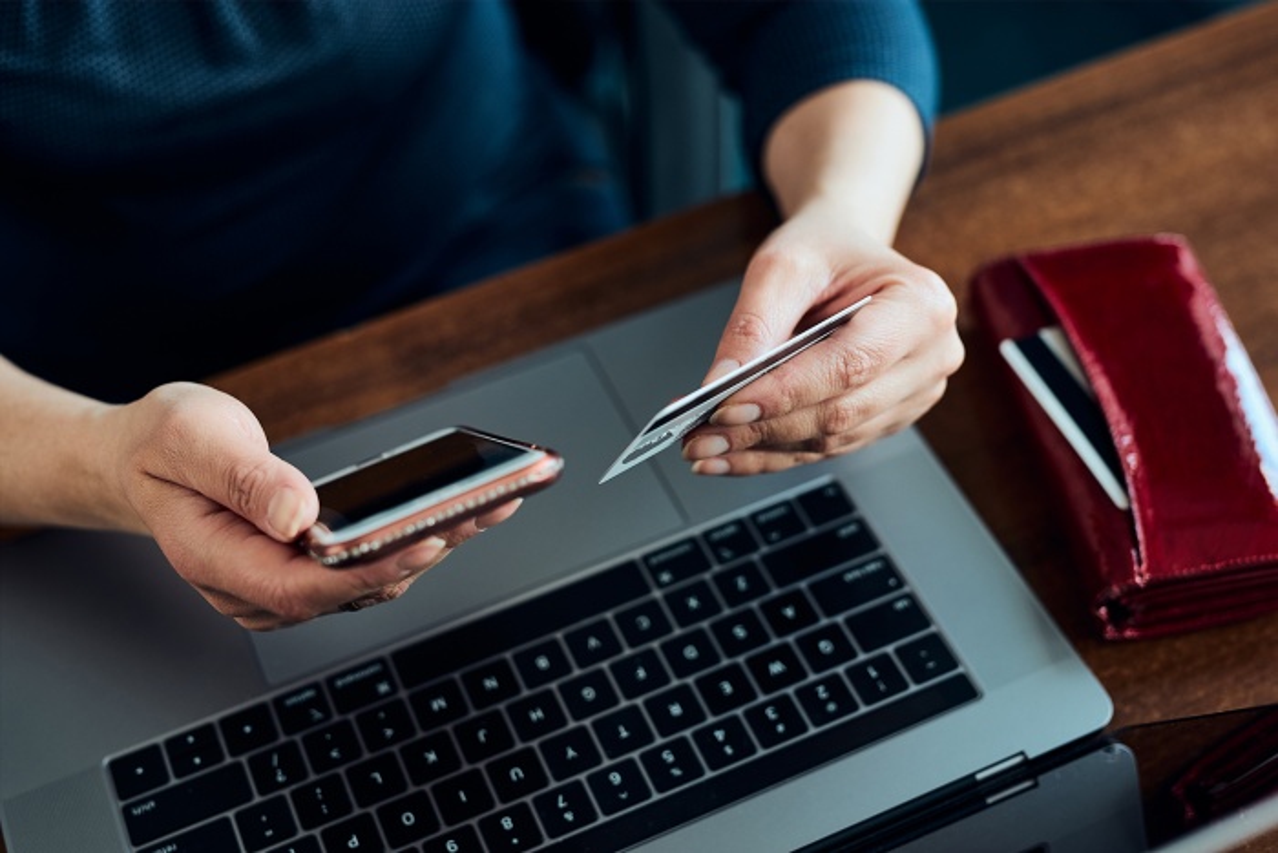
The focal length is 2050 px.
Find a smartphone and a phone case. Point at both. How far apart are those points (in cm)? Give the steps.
Smartphone: at (420, 492), depth ≈ 57.7 cm
Phone case: at (437, 516), depth ≈ 57.0 cm
Gap in the image plane ≈ 0.8 cm
Depth gap = 57.7 - 57.0 = 0.7 cm
Distance = sqrt(gap in the image plane^2 + depth gap^2) = sqrt(0.8^2 + 0.7^2) = 1.1 cm
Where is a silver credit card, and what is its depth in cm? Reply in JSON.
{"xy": [718, 393], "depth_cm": 60.3}
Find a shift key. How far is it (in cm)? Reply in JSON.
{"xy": [187, 804], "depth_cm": 64.4}
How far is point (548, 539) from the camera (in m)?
0.700
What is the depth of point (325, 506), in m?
0.592
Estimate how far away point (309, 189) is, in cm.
84.5
